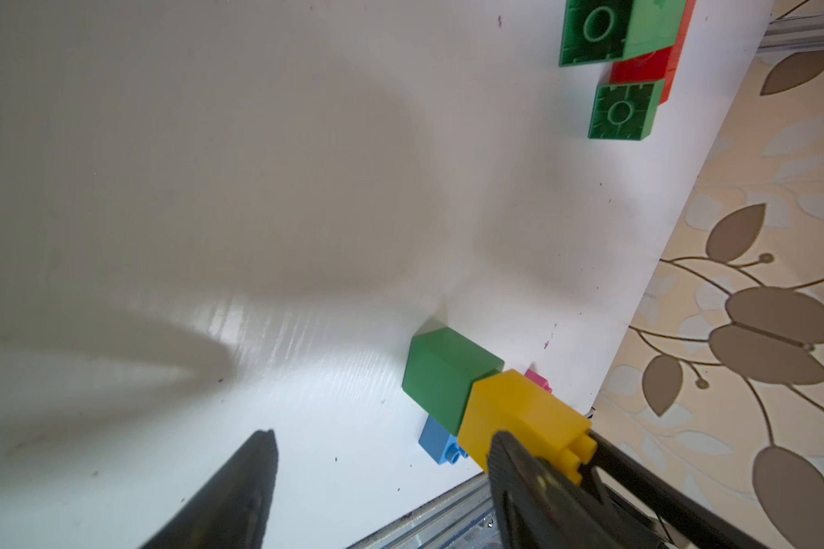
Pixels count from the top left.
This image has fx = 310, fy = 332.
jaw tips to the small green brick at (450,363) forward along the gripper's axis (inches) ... 2.0
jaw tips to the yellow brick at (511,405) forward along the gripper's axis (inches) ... 1.2
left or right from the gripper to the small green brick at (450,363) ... right
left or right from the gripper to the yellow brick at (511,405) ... right
